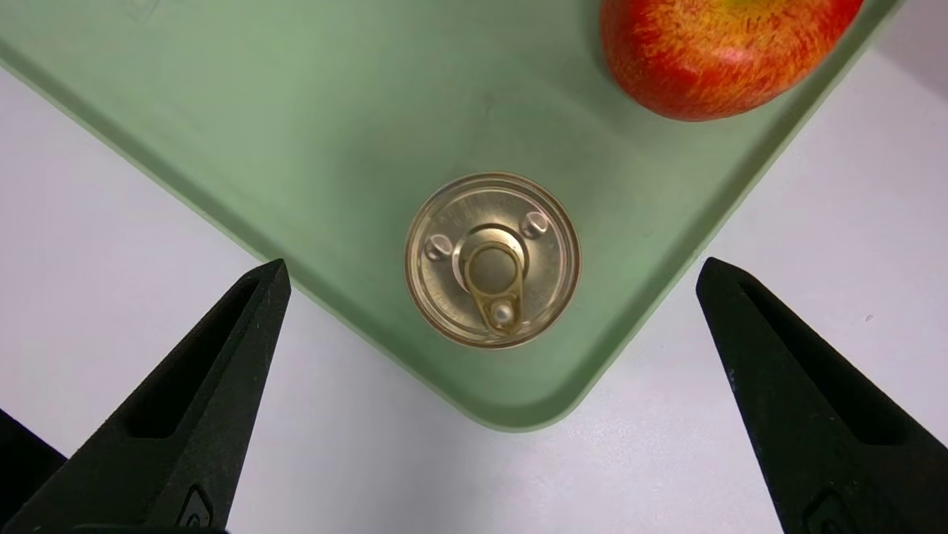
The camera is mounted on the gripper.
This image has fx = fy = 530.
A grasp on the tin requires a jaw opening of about 0.065 m.
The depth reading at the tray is 0.231 m.
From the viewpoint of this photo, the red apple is 0.162 m away.
